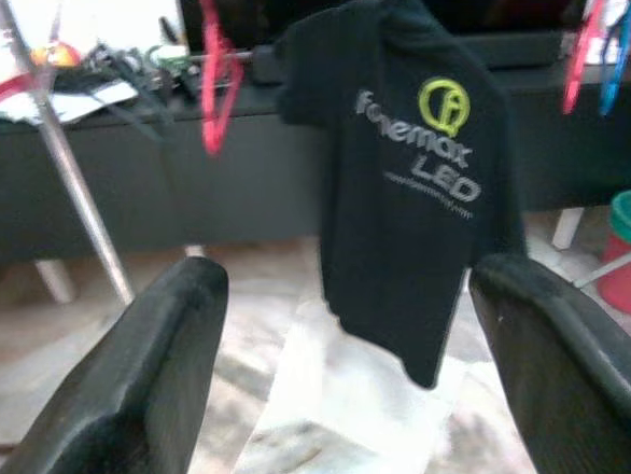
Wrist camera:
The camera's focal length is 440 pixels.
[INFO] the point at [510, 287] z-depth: 3.0 inches
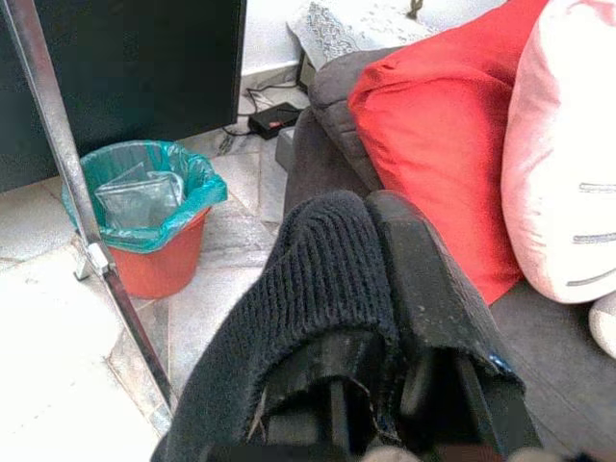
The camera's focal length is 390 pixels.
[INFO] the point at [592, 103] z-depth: 13.4 inches
